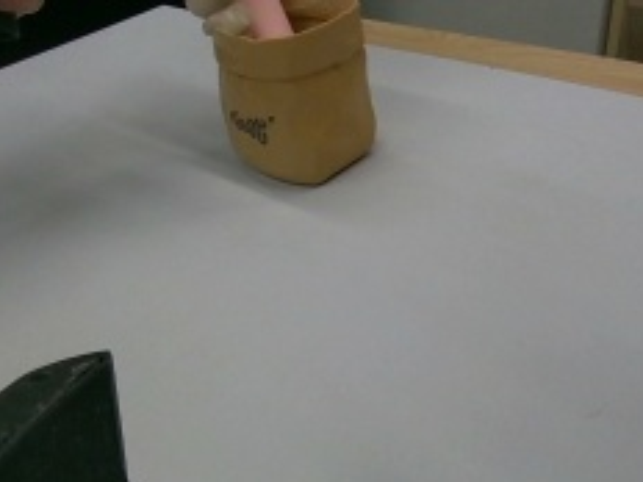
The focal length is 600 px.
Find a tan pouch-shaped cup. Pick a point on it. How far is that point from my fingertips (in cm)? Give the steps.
Where the fingertips would meet: at (406, 367), depth ≈ 11.2 cm
Tan pouch-shaped cup: at (297, 98), depth ≈ 28.6 cm
Forward = object depth − fingertip depth = 28.6 − 11.2 = 17.4 cm
Right of the fingertips ≈ -3.8 cm
Down from the fingertips ≈ -11.8 cm
Distance = √(forward² + right² + down²) = √(17.4² + (-3.8)² + (-11.8)²) = 21.4 cm
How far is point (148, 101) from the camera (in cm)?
43.6
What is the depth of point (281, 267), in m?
0.272
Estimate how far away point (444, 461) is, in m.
0.188
